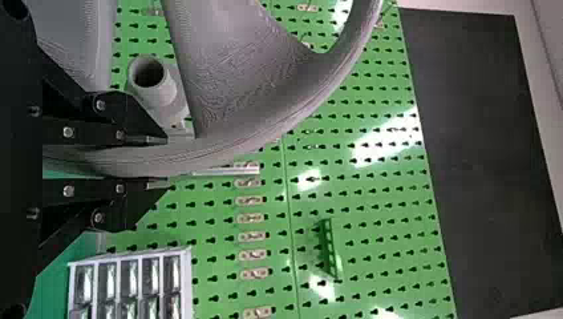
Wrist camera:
Query: What's nearer the camera in this picture, the point at [126, 270] or the point at [401, 105]?
Result: The point at [126, 270].
Query: Distance of the point at [506, 125] from the lens, in cm?
Result: 117.2 centimeters.
Query: I'd like the distance from the camera to the point at [499, 68]. [cm]
Result: 123.3 centimeters.
Query: What is the depth value of the point at [325, 16], in cm?
Result: 100.3 centimeters.
Query: Say how far the point at [418, 51] is from the point at [506, 125]. [cm]
Result: 47.9 centimeters.
Query: What is the true 3D distance from the point at [535, 118] to the point at [499, 68], in cm?
Result: 26.3 centimeters.
Query: What's the distance between the point at [126, 270] and the point at [401, 105], in cm?
Result: 93.9 centimeters.
Query: Can you tell how far the point at [418, 51] is from the camera, in cm?
Result: 115.3 centimeters.
